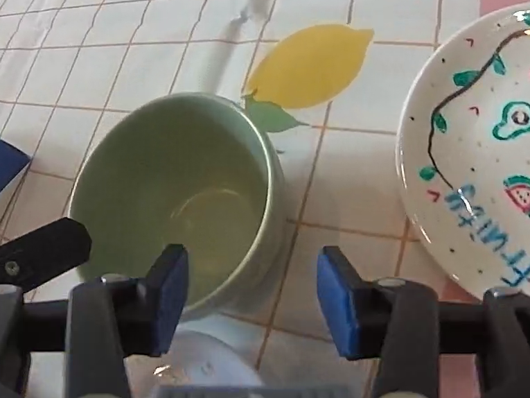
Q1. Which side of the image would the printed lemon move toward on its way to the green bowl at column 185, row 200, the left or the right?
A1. Left.

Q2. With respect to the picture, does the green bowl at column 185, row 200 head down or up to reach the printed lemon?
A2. Up.

